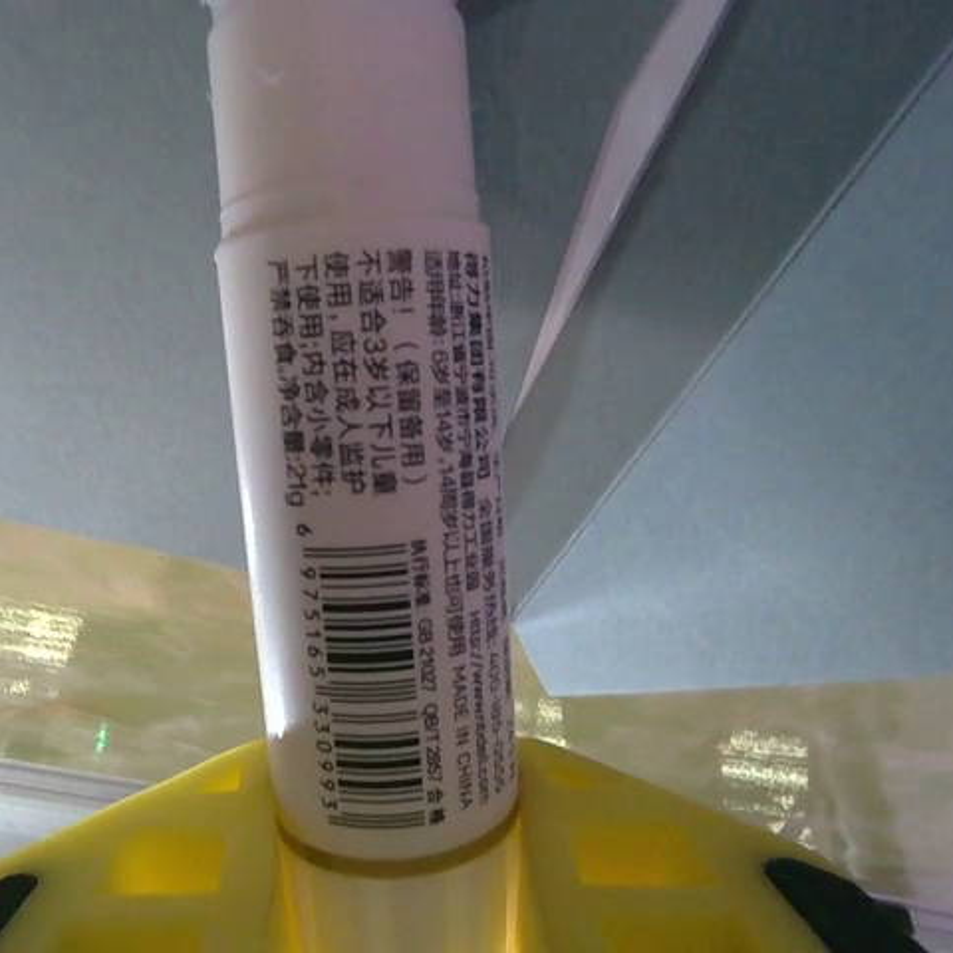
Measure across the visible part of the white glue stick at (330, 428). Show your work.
Actual size ≈ 2.4 cm
Edges: (236, 434), (496, 419)
Apparent size = √((496 − 236)² + (434 − 419)²) = 260 px
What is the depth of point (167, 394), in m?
0.125
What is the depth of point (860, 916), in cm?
5.6
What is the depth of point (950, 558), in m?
0.138
